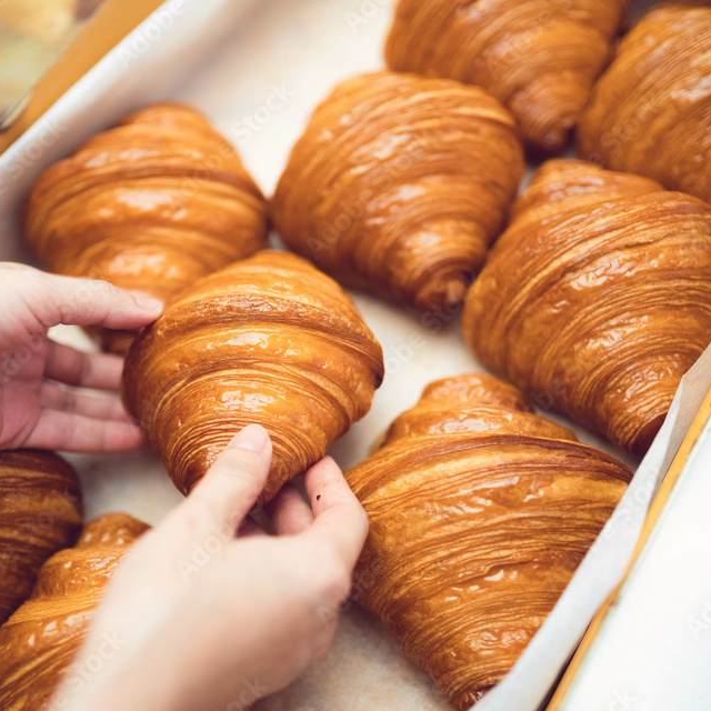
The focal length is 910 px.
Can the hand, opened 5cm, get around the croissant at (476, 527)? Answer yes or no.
no
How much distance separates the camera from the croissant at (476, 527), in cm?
about 29.3cm
